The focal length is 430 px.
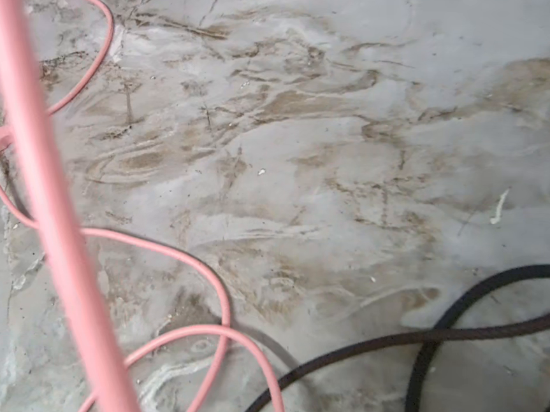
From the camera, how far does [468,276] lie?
0.210 metres

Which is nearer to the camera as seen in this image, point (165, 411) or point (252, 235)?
point (165, 411)

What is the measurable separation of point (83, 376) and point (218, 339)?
0.072m

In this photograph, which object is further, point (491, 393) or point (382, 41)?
point (382, 41)

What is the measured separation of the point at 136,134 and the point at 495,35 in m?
0.207

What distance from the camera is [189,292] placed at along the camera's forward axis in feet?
0.707

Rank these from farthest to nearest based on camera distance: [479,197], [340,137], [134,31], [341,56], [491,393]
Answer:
[134,31]
[341,56]
[340,137]
[479,197]
[491,393]

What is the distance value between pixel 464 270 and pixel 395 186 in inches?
1.83

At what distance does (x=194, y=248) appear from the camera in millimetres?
225

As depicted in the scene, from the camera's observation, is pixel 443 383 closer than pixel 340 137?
Yes

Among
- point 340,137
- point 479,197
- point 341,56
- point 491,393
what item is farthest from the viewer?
point 341,56

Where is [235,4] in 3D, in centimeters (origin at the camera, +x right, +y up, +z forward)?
(-2.9, 13.0, 29.3)

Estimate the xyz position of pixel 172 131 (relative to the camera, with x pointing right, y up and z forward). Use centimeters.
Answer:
(-6.5, 4.3, 25.7)

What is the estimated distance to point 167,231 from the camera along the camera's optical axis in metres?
0.230

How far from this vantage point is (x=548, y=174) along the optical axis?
0.225 metres

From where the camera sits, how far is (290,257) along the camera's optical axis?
21.9 centimetres

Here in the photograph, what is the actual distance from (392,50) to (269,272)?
0.141 m

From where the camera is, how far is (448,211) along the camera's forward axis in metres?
0.222

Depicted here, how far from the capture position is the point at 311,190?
23.2 centimetres

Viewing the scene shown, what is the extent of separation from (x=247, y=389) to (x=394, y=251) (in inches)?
3.55

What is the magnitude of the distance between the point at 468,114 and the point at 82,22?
26.8 cm

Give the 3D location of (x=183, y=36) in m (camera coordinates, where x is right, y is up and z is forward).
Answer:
(-0.064, 0.110, 0.287)

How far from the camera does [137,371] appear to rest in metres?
0.202
